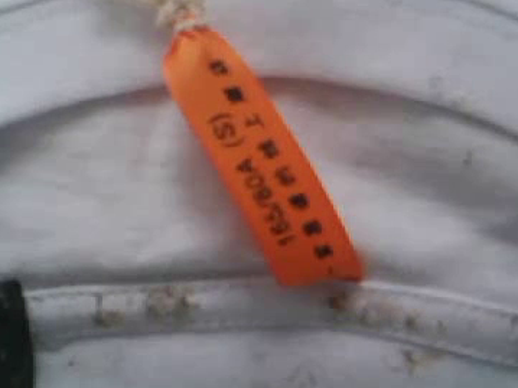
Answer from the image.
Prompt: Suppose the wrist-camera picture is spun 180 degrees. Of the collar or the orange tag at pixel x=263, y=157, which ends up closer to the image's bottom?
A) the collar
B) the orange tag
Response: A

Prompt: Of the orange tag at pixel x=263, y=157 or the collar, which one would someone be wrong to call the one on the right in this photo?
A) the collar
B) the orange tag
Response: B

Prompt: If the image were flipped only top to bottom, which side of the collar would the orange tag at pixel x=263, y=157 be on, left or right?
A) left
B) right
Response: A

